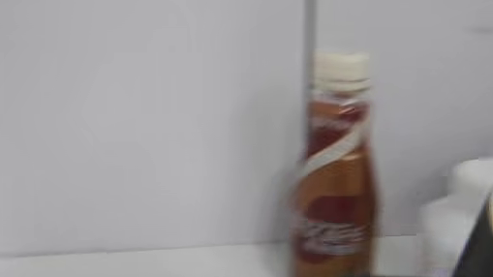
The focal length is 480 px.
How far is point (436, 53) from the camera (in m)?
0.339
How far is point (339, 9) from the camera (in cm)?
31.0
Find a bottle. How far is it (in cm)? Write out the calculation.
Pixel: (334, 200)
Opposite edges: (298, 176), (374, 179)
Size in pixels = √((374 − 298)² + (179 − 176)²) = 76 px
Physical size ≈ 4.5 cm
Depth = focal length × physical size ÷ size in pixels = 480 × 4.5 ÷ 76 = 28.4 cm
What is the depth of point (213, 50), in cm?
30.6
